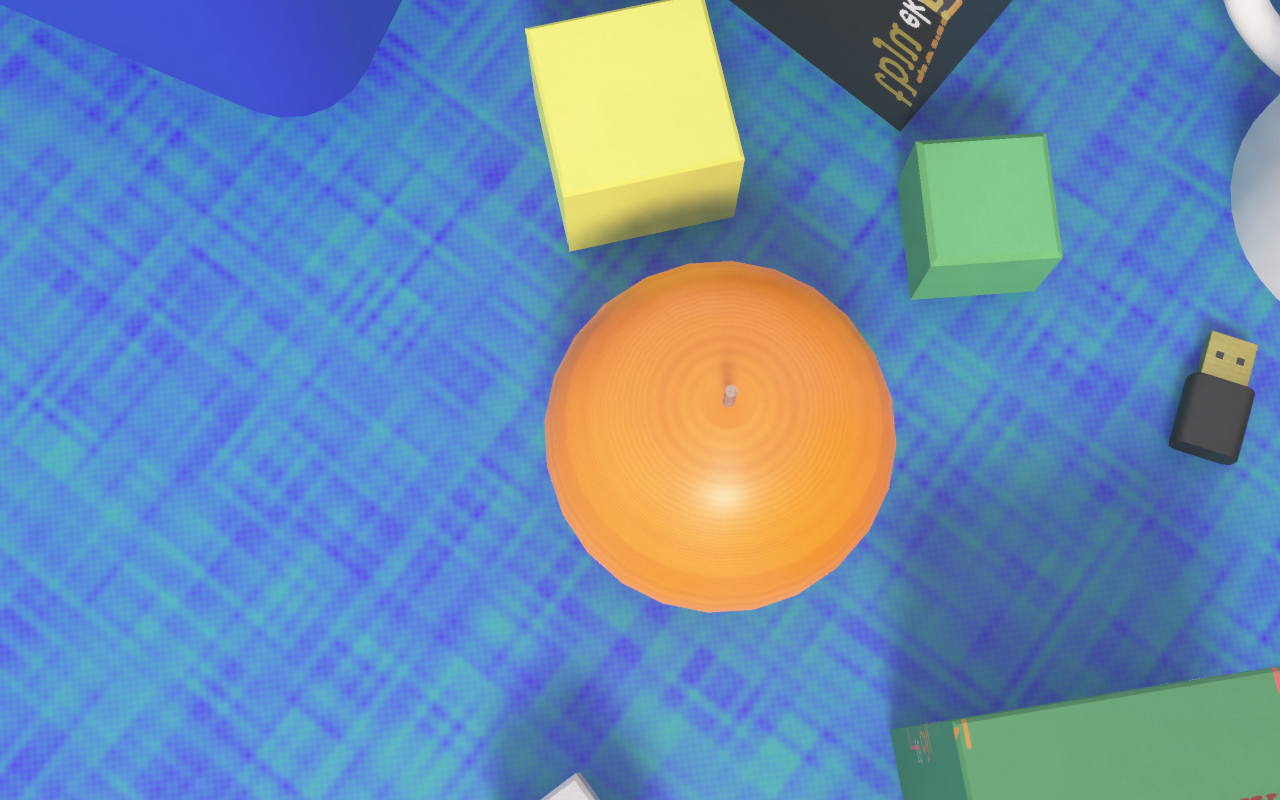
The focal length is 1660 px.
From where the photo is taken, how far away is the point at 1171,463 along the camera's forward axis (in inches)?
16.24

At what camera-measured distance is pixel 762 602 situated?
363mm

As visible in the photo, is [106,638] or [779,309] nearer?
[779,309]

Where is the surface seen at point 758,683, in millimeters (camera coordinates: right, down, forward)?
(29, 68, 400)

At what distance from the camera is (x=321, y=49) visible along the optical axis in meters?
0.40

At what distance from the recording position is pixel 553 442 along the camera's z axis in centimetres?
36.3

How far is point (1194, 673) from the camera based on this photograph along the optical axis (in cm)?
40.2

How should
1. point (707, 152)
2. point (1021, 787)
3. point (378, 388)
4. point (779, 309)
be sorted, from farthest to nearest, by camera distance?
1. point (378, 388)
2. point (707, 152)
3. point (779, 309)
4. point (1021, 787)

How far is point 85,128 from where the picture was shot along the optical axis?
43.0cm

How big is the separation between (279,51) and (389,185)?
0.159 ft

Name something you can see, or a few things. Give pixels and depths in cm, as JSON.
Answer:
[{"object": "USB stick", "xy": [1216, 401], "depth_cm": 40.7}]

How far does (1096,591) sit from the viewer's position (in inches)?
15.97

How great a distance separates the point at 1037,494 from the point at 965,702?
0.05 meters

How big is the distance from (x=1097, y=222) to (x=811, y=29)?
0.09 meters

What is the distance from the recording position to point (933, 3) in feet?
1.20

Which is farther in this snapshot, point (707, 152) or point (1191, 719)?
point (707, 152)

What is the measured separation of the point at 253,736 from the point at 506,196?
0.486 ft

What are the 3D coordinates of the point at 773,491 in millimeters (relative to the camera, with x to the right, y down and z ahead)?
(27, 19, 341)
